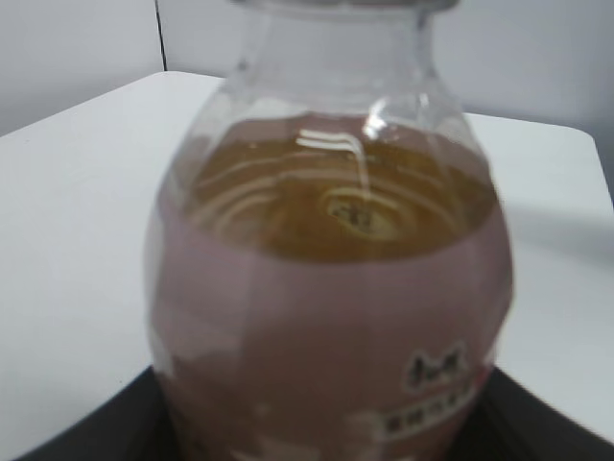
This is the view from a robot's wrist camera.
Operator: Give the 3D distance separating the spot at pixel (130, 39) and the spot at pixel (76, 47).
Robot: 2.8 in
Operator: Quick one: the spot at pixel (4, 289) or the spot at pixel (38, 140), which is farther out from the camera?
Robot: The spot at pixel (38, 140)
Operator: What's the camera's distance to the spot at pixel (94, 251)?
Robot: 11.3 in
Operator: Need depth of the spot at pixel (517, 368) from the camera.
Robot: 8.7 in
